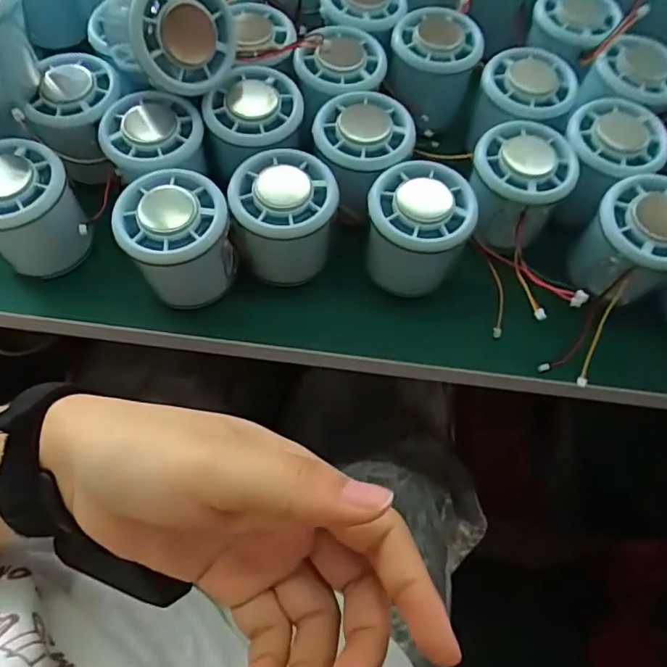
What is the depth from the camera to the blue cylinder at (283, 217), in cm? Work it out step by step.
Opposite edges: (284, 149), (284, 286)
True size parallel to the image plane ≈ 7.7 cm
Size in pixels = 286 - 149 = 137 px
Focal length ≈ 540 px
Depth = focal length · true size / size in pixels = 540 · 7.7 / 137 = 30.4 cm
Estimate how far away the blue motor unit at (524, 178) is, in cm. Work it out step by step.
Opposite edges: (524, 120), (524, 248)
True size parallel to the image plane ≈ 7.5 cm
Size in pixels = 248 - 120 = 128 px
Depth = focal length · true size / size in pixels = 540 · 7.5 / 128 = 31.6 cm
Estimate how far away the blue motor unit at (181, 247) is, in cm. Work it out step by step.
Opposite edges: (175, 168), (175, 308)
True size parallel to the image plane ≈ 7.6 cm
Size in pixels = 308 - 168 = 140 px
Depth = focal length · true size / size in pixels = 540 · 7.6 / 140 = 29.3 cm
